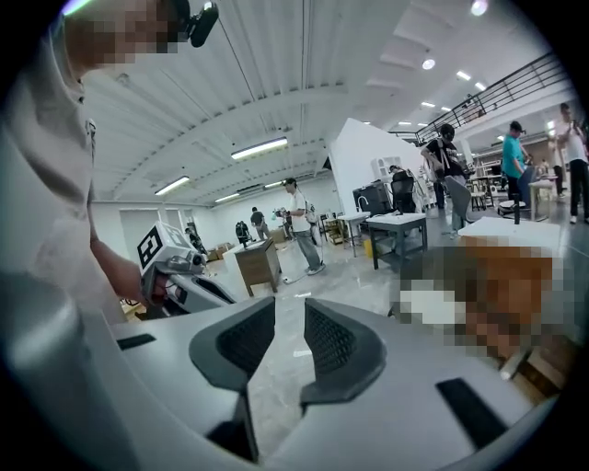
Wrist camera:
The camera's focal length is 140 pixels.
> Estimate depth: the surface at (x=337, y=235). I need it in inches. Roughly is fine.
159
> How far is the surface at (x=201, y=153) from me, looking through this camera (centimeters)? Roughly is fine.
247
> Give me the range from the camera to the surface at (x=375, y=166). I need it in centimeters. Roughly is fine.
372
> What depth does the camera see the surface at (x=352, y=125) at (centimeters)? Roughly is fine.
367
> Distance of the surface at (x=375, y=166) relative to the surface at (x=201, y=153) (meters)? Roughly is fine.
4.76
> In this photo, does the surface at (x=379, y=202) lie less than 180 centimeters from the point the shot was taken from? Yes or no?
No.
